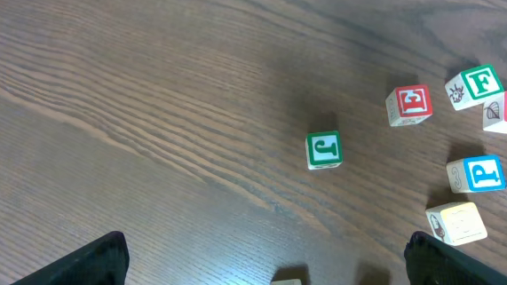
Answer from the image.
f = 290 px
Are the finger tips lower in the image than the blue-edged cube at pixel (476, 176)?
Yes.
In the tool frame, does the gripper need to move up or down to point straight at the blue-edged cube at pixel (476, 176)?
In the gripper's own frame, pointing straight at the blue-edged cube at pixel (476, 176) requires the gripper to move down.
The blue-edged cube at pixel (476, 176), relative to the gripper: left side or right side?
In the photo, the blue-edged cube at pixel (476, 176) is found to the right of the gripper.
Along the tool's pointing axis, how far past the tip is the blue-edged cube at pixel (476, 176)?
Along where the gripper points, the separation between its tips and the blue-edged cube at pixel (476, 176) is 14.1 cm.
